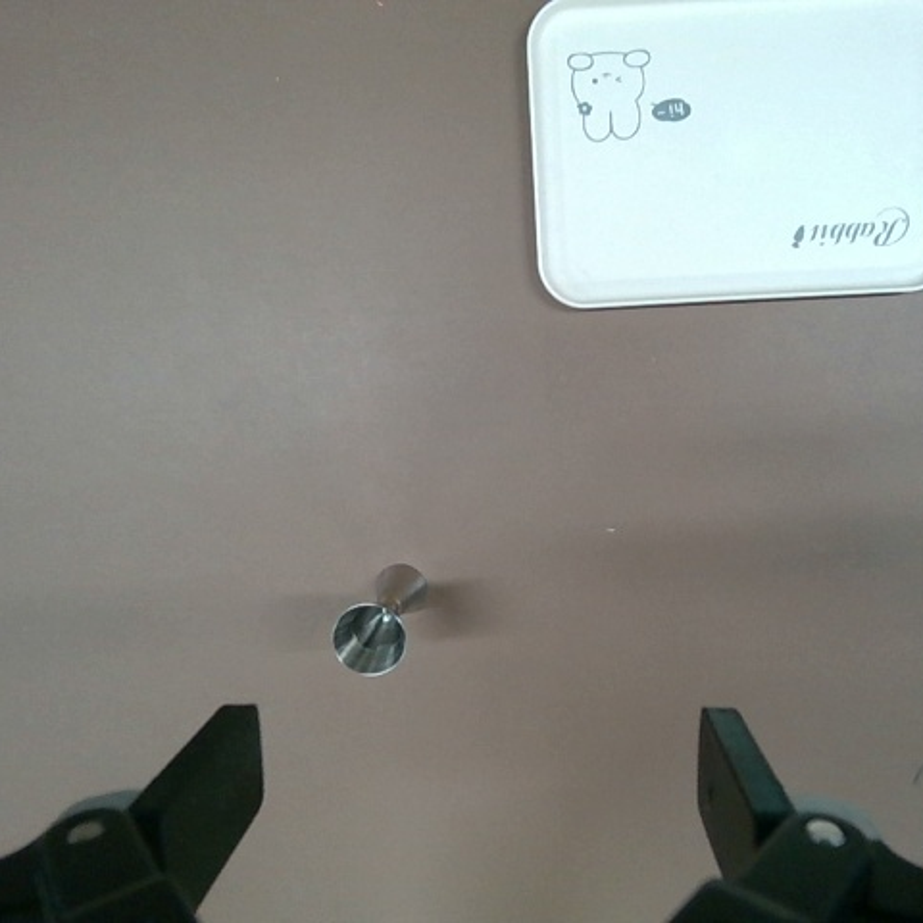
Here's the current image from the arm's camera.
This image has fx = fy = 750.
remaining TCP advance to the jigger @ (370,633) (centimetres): 31.2
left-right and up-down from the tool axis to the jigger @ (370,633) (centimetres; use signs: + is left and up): 9.2, -7.1
